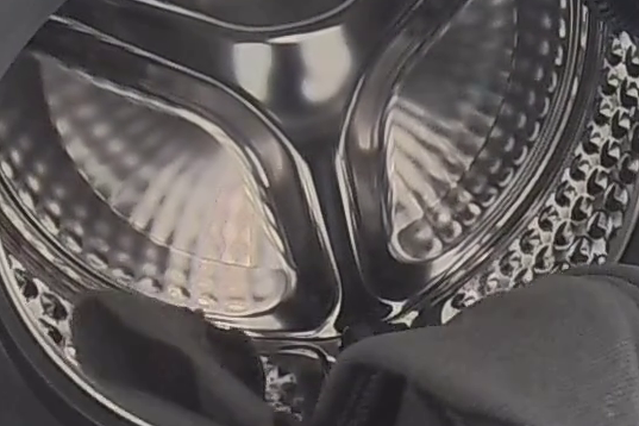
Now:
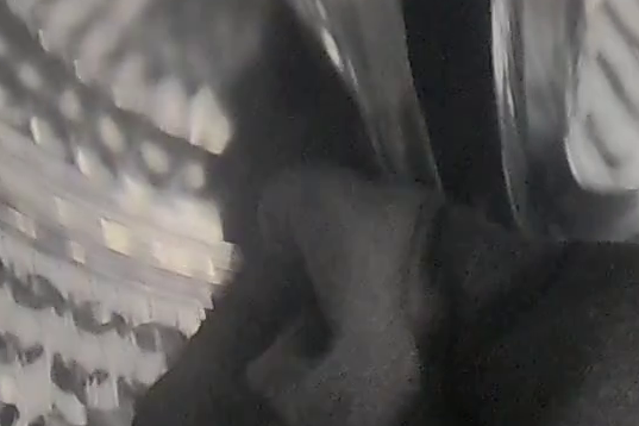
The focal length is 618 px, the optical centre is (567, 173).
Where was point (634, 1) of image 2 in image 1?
[413, 166]
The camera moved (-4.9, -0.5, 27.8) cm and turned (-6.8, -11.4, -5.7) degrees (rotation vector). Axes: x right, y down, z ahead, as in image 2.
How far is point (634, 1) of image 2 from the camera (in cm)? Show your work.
Match in image 1: (413, 166)
Lens distortion: small
Corrected for the turn = (413, 166) rotated by (6.8, 11.4, 5.7) degrees = (543, 84)
Shift in x = 543 - 634 = -91 px
Pixels from centre = 543 - 567 = -24 px
Depth = (focal length · move right - pixels from centre · move ahead) / shift = (618 · (-4.9) - (-24) · 27.8) / (-91) = (-3028.2 - (-667.2)) / (-91) = -2361 / (-91) = 25.9 cm
